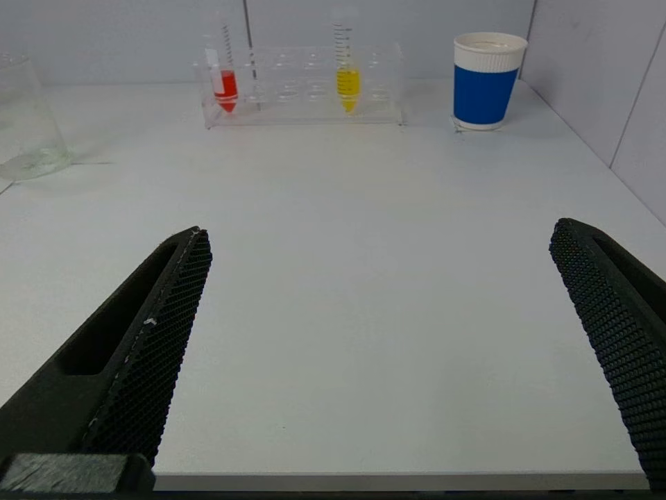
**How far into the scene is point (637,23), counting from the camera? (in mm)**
396

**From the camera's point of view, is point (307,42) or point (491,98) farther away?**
point (307,42)

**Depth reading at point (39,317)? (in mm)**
305

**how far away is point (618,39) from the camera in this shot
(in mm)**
425

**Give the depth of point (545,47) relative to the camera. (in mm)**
587

